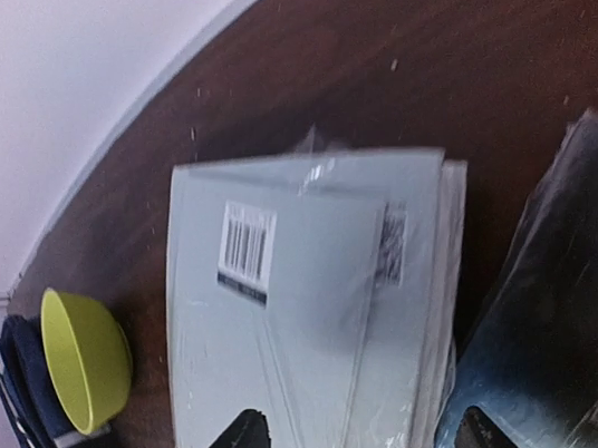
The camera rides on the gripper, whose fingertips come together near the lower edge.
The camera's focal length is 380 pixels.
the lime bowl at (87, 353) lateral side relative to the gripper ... left
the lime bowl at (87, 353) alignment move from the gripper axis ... left by 7.1 in, down by 2.8 in
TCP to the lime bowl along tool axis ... 3.3 in
